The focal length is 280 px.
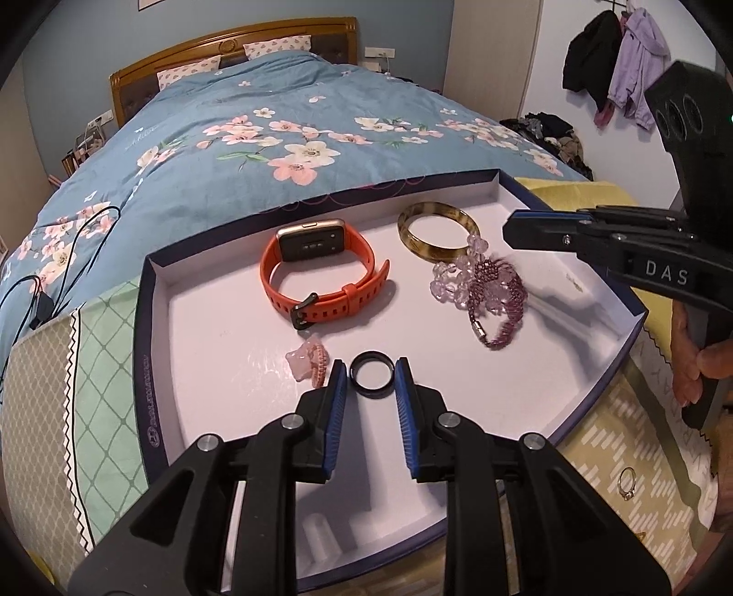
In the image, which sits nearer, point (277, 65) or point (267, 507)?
point (267, 507)

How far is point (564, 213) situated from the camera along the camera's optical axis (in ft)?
0.40

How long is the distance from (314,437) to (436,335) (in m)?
0.09

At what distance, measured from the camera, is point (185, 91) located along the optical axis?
101.3 cm

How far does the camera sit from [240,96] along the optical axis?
79.1 centimetres

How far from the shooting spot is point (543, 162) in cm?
57.8

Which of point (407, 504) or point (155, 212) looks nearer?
point (407, 504)

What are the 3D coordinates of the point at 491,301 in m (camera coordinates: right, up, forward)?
(0.072, -0.003, 0.156)

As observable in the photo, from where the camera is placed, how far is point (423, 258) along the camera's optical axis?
0.19m

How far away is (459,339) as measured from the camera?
0.15 m

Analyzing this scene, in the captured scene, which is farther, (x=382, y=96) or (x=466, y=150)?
(x=382, y=96)

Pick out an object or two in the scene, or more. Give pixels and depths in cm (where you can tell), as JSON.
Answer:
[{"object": "pink ring", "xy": [309, 362]}, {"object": "shallow white tray", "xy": [192, 321], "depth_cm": 14.4}, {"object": "orange watch", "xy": [320, 275], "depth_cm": 17.1}, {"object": "brown bangle", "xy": [436, 235]}, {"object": "gold ring", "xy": [627, 482]}, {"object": "black ring", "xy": [371, 377]}]

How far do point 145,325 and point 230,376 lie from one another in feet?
0.18

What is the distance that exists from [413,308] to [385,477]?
0.302ft

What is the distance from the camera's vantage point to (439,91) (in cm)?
205.4

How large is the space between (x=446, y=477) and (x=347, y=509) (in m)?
0.06

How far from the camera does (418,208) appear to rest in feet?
0.70

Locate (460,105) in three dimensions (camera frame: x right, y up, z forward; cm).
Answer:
(35.4, 74.4, 88.0)
